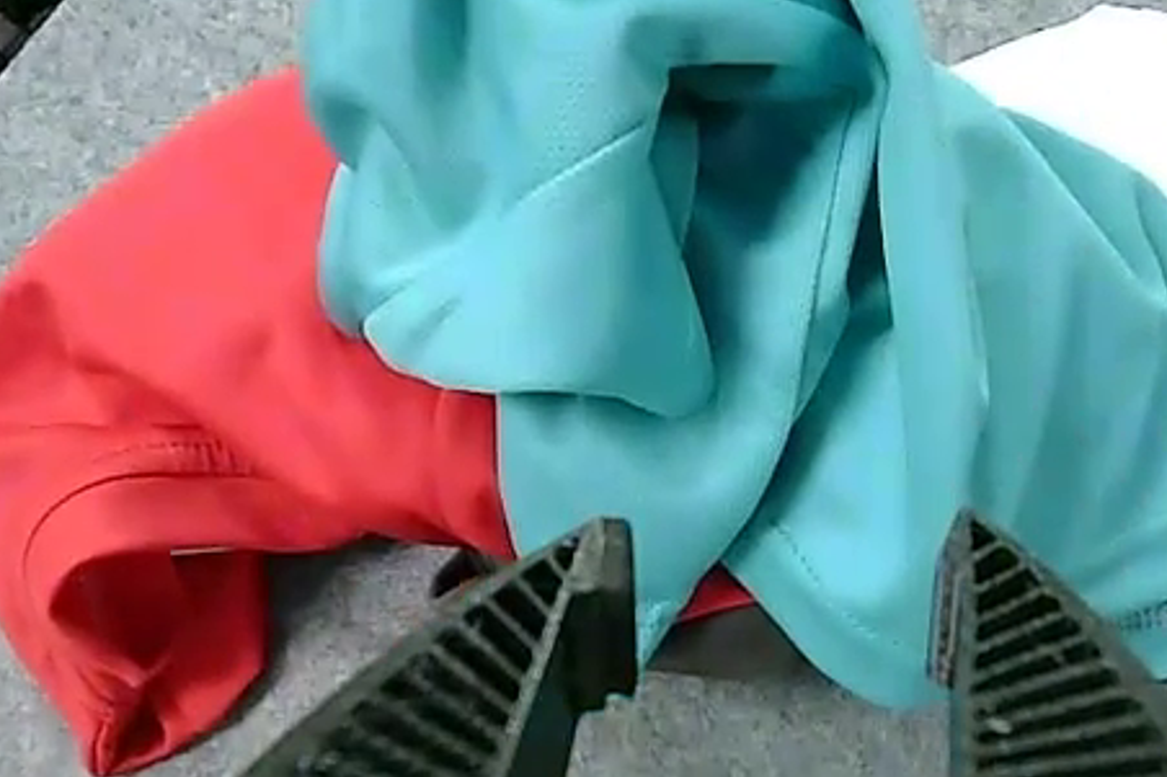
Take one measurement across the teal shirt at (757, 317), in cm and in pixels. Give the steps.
Physical size ≈ 11.8 cm
Endpoints: (510, 523), (1005, 112)
Size in the image = sqrt((1005 - 510)^2 + (523 - 112)^2) = 643 px
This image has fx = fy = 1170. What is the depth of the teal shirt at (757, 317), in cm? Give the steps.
Distance from the camera = focal length * physical size / size in the image = 1170 * 11.8 / 643 = 21.5 cm
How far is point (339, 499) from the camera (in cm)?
25.5
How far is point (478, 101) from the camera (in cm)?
19.1
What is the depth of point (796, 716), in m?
0.272
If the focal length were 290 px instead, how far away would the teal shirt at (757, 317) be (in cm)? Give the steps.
Distance from the camera = focal length * physical size / size in the image = 290 * 11.8 / 643 = 5.3 cm
